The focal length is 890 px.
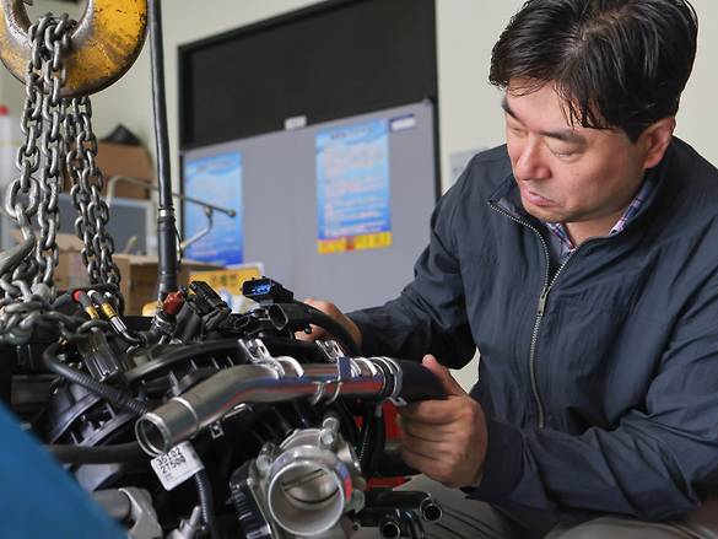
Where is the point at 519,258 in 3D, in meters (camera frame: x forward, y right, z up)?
(1.15, 0.21, 0.01)

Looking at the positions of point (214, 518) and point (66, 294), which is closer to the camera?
point (214, 518)

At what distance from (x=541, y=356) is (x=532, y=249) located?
143 mm

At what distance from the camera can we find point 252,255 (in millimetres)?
4085

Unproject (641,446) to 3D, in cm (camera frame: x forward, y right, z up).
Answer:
(94, 30, -19)

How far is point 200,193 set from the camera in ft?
13.9

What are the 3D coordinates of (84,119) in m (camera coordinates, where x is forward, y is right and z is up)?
(0.85, -0.26, 0.14)

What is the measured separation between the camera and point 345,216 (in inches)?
149

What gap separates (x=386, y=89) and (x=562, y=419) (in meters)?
2.79

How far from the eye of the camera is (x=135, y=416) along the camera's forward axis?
1.94 feet

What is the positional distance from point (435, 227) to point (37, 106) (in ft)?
2.21

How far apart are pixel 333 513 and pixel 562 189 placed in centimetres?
58

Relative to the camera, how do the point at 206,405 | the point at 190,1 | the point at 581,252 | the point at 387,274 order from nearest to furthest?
the point at 206,405, the point at 581,252, the point at 387,274, the point at 190,1

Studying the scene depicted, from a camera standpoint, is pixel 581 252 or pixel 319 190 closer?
pixel 581 252

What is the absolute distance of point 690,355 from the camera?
993mm

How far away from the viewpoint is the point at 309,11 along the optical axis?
3915 mm

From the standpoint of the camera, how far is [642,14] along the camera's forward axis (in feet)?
3.34

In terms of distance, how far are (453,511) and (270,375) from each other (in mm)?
654

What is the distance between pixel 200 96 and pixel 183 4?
1.49ft

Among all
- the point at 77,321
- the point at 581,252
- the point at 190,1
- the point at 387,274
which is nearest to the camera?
the point at 77,321

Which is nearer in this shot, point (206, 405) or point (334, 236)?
point (206, 405)

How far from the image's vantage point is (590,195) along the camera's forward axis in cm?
104

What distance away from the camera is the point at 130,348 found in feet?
2.22
